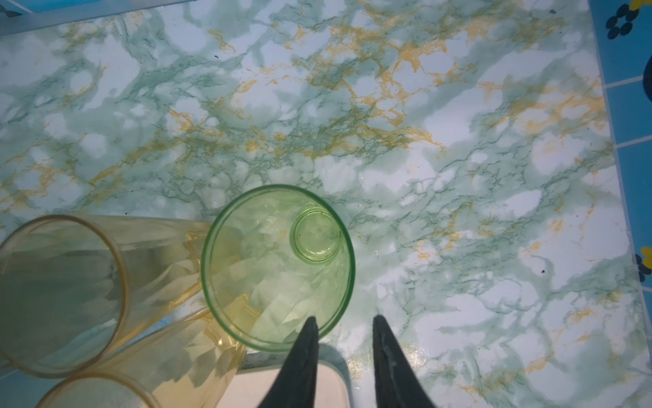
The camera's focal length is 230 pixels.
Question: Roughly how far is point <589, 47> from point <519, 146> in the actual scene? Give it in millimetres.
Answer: 135

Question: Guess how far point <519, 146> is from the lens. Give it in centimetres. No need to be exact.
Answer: 26

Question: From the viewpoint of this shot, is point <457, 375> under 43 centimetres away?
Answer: yes

